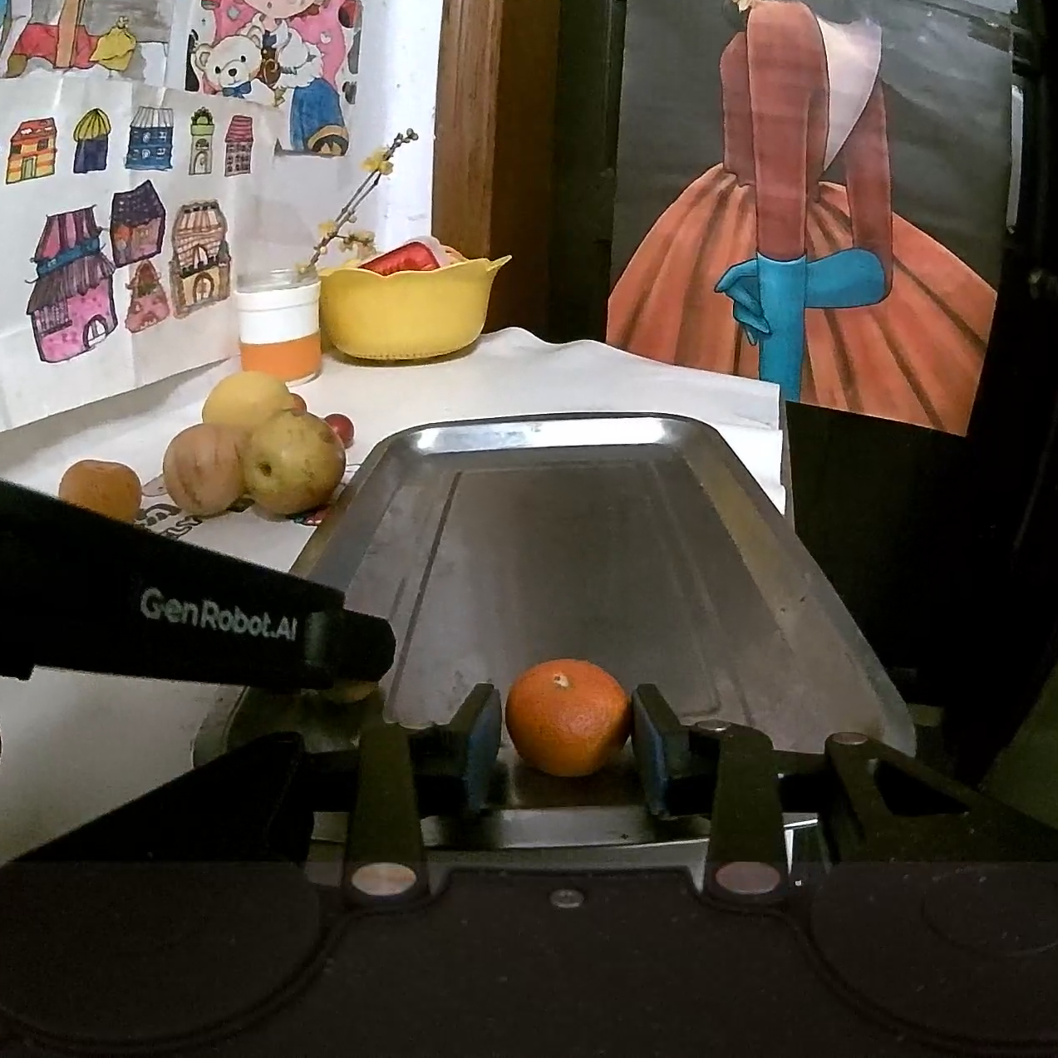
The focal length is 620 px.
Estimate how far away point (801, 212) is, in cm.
75.2
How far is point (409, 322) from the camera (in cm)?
55.1
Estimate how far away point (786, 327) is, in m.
0.840
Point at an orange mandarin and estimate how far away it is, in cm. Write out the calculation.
Location: (567, 716)
Endpoints: (568, 658), (568, 777)
Span in pixels = 777 - 658 = 119 px
Real span ≈ 2.7 cm
Distance = focal length × real span / span in pixels = 620 × 2.7 / 119 = 14.1 cm
